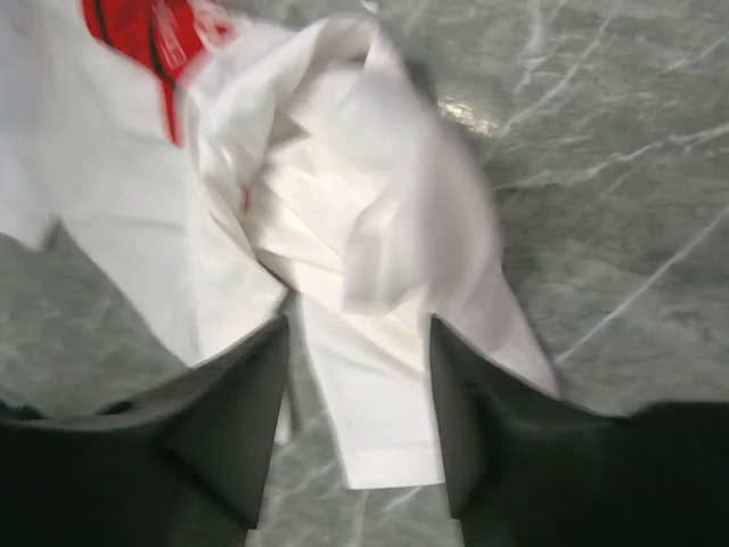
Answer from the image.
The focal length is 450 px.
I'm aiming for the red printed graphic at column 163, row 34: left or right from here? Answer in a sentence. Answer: Relative to the end effector, the red printed graphic at column 163, row 34 falls on the left.
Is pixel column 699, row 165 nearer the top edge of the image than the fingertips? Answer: Yes.
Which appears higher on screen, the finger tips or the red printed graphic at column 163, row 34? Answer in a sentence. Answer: In the picture, the red printed graphic at column 163, row 34 appears higher than the finger tips.
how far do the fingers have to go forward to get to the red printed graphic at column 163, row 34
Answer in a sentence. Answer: In the pointing direction, the distance still to close between the jaws and the red printed graphic at column 163, row 34 is 21.2cm.
